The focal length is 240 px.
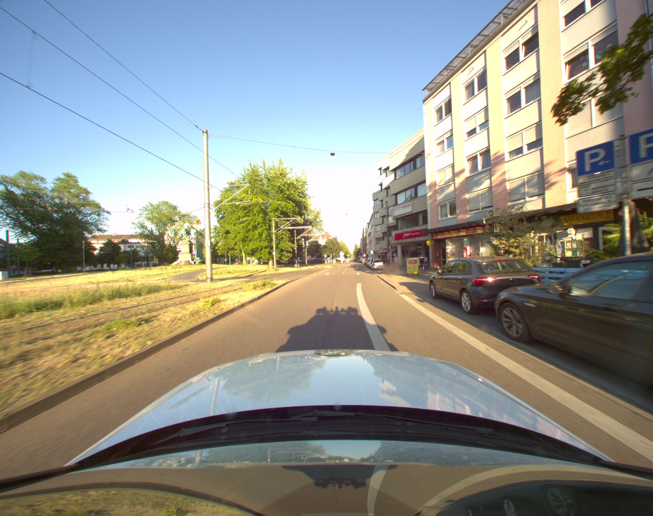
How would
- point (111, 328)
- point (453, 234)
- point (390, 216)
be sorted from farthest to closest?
point (390, 216) > point (453, 234) > point (111, 328)

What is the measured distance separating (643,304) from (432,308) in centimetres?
508

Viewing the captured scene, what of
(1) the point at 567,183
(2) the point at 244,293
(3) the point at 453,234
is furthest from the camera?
(3) the point at 453,234

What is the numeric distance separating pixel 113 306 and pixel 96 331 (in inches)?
176

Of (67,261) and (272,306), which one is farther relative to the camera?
(67,261)

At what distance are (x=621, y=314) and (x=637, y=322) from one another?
18 centimetres

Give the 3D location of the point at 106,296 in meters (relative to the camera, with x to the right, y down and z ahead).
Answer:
(-9.46, 1.67, 10.31)

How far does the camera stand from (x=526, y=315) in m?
4.06

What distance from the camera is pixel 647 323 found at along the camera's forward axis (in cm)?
239

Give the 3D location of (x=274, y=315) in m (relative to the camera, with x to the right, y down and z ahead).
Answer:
(-1.56, 1.60, 6.78)

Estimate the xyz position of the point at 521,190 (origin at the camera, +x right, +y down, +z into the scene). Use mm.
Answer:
(12381, -4254, 15913)

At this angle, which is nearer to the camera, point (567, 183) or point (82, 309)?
point (82, 309)

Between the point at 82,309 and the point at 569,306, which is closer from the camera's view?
the point at 569,306

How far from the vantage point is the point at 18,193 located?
153 ft

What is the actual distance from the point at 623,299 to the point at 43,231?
7395 centimetres

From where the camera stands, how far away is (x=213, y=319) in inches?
235

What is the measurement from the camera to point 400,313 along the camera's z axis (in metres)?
6.79

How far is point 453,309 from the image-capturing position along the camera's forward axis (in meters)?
7.03

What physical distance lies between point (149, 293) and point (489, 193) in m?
22.7

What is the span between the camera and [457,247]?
2163 centimetres

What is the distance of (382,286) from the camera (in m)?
13.5

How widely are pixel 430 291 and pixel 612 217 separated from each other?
10.7m

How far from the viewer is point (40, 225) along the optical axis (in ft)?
152
